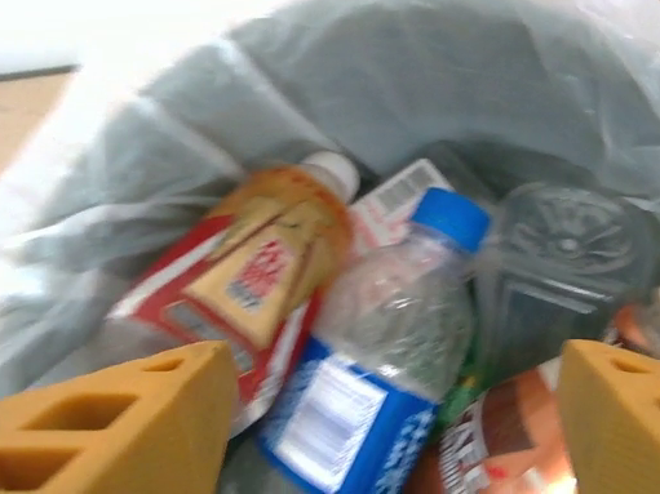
> Which horizontal direction in the camera image points from the blue-capped bottle @ (397, 326) toward the amber bottle @ (262, 262): right or left?
left
> Filling the blank in 'the blue-capped bottle @ (397, 326) is to the ___ of the amber bottle @ (262, 262)', which word makes it false, left or right?
left
